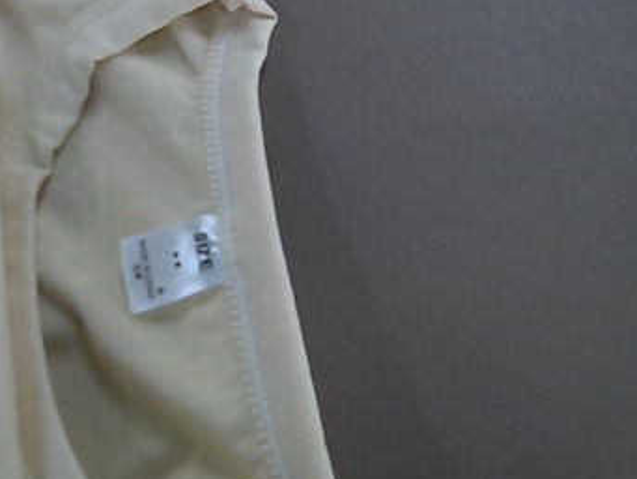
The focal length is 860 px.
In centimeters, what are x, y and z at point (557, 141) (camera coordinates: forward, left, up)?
(23.2, -6.4, 2.6)

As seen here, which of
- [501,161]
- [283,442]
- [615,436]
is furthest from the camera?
[501,161]

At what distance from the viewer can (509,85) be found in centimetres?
23.8

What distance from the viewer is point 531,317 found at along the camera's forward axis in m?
0.219

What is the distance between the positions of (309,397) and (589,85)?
117mm

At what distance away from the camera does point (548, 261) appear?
0.733 feet

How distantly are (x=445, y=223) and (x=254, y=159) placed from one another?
0.055 m

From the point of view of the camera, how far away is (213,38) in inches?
8.79

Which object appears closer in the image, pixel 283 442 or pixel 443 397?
pixel 283 442

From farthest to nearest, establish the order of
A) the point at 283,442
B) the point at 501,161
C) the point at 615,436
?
the point at 501,161 > the point at 615,436 > the point at 283,442

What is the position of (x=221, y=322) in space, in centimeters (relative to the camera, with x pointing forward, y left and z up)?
(19.8, 2.2, -1.9)

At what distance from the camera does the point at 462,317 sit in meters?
0.221

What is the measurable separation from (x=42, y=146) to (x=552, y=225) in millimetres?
133

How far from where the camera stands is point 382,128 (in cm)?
23.8

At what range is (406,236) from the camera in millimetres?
229

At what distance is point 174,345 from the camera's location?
0.651ft

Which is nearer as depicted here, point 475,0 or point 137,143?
point 137,143

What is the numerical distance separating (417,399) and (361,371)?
0.050 feet

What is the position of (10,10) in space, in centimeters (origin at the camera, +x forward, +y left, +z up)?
(22.9, 8.4, 6.2)

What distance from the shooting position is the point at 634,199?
0.740 ft

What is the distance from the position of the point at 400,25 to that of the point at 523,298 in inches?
3.37

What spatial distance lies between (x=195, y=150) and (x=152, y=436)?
6.7 cm

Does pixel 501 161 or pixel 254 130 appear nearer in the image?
pixel 254 130
